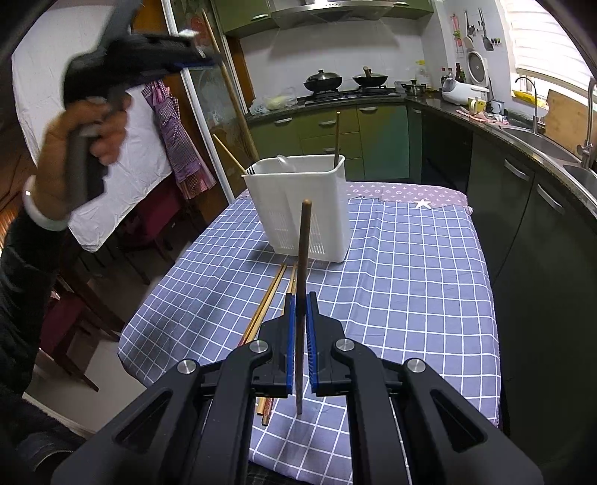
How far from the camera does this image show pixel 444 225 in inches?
14.59

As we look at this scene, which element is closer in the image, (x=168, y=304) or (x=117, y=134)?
(x=117, y=134)

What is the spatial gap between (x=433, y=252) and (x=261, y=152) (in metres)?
1.705

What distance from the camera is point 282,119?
1.566m

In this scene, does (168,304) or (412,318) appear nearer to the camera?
(412,318)

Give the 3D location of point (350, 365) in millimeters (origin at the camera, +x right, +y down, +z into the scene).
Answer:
(20, 43, 74)

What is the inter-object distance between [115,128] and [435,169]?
1.518 meters

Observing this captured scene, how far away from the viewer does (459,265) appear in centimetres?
29.4

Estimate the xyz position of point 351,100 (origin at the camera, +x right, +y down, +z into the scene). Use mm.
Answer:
(403, -1065, 1404)

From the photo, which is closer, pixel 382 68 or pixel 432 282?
pixel 432 282

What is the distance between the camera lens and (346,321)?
0.913ft

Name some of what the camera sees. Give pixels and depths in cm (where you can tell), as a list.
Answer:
- dark chopstick [303, 284]
- white holder [298, 209]
- apron [175, 134]: 106.7 cm
- checked tablecloth [410, 284]: 29.9 cm

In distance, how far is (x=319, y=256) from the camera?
1.217 feet

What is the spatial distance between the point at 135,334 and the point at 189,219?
1.447 m

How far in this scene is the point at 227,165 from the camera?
1374 mm

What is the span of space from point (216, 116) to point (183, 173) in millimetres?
443

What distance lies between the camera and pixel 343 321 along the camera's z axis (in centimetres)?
28.1

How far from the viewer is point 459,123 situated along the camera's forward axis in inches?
29.20
